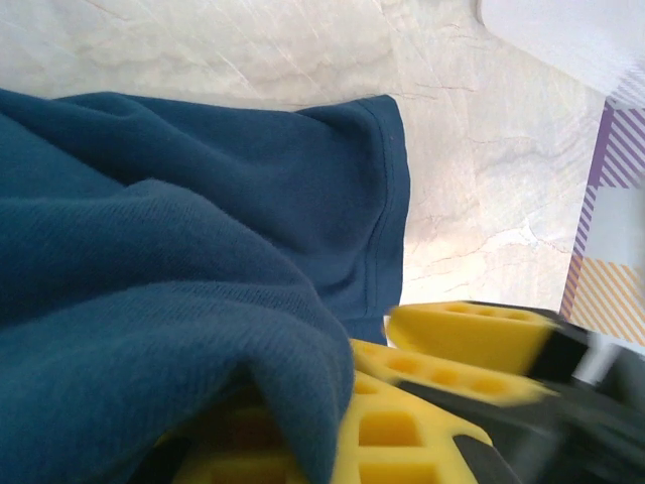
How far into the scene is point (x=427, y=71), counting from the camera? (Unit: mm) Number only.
237
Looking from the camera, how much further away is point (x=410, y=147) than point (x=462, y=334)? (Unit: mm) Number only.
82
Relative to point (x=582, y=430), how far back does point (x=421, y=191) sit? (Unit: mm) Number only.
172
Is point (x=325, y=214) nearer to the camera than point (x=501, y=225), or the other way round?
point (x=325, y=214)
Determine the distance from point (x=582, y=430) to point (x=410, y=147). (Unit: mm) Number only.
186
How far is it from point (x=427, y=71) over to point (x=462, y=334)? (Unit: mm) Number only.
161
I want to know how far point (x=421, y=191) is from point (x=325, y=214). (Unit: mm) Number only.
91
